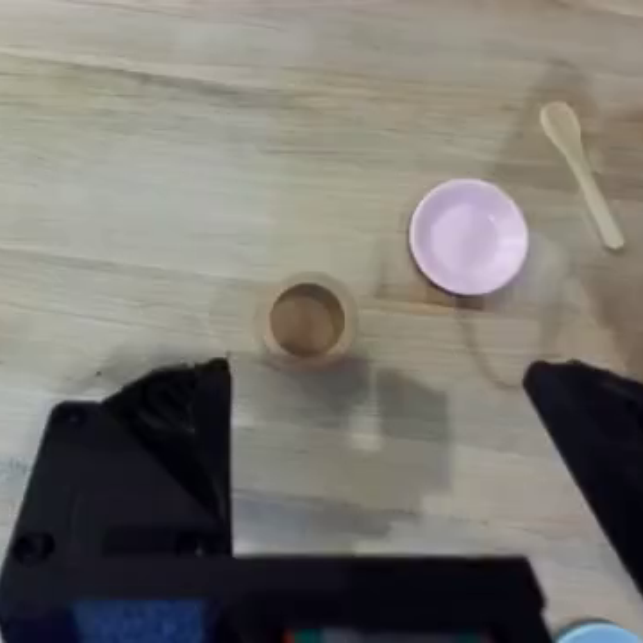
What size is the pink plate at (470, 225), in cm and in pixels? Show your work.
True size ≈ 7.9 cm
Edge pixels: (409, 236), (527, 236)
Size in the image = 527 - 409 = 118 px
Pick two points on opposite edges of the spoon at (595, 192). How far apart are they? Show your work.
True size ≈ 11.0 cm
Edge pixels: (551, 104), (622, 246)
Size in the image = sqrt((622 - 551)^2 + (246 - 104)^2) = 159 px
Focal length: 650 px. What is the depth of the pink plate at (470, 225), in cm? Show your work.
Depth = focal length * true size / size in the image = 650 * 7.9 / 118 = 43.5 cm
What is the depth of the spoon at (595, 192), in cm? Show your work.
Depth = focal length * true size / size in the image = 650 * 11.0 / 159 = 45.0 cm
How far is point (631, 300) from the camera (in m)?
0.442
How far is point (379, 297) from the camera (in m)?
0.441
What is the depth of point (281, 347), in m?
0.379
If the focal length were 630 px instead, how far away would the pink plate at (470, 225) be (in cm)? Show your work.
Depth = focal length * true size / size in the image = 630 * 7.9 / 118 = 42.2 cm
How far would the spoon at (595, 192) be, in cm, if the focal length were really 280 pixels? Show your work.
Depth = focal length * true size / size in the image = 280 * 11.0 / 159 = 19.4 cm
